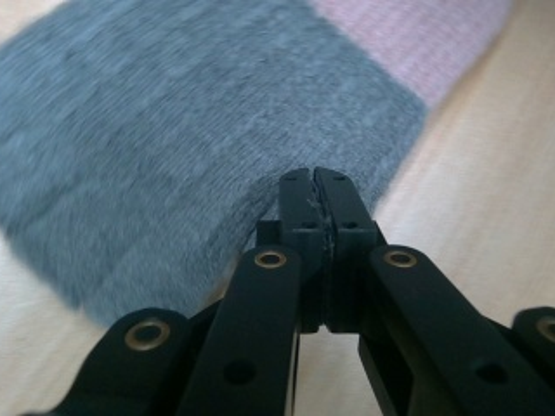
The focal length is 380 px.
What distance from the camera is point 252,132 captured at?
0.104 metres

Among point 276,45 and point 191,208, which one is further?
point 276,45

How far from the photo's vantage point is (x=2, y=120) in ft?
0.306

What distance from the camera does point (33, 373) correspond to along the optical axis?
3.88 inches

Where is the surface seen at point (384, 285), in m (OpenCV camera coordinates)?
(0.019, 0.014, 0.067)

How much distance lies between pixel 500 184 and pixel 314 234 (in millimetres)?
85

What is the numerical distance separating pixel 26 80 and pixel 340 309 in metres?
0.095

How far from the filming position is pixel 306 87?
107mm

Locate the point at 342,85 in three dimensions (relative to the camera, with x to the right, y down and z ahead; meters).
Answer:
(0.020, -0.038, 0.117)

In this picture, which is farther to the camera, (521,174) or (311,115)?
(521,174)

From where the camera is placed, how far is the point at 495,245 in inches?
4.85

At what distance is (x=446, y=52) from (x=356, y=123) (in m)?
0.051

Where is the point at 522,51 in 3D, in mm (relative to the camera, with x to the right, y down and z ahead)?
(90, -57, 134)

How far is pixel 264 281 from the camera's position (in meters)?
0.068

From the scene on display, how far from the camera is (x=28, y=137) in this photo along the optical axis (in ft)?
0.306

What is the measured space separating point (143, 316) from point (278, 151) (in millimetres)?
58

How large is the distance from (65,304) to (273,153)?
67 millimetres

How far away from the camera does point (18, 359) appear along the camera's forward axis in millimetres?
98

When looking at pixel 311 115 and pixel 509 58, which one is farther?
pixel 509 58

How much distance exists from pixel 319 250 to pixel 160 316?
34 mm

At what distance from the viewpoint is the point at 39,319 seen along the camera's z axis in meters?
0.100
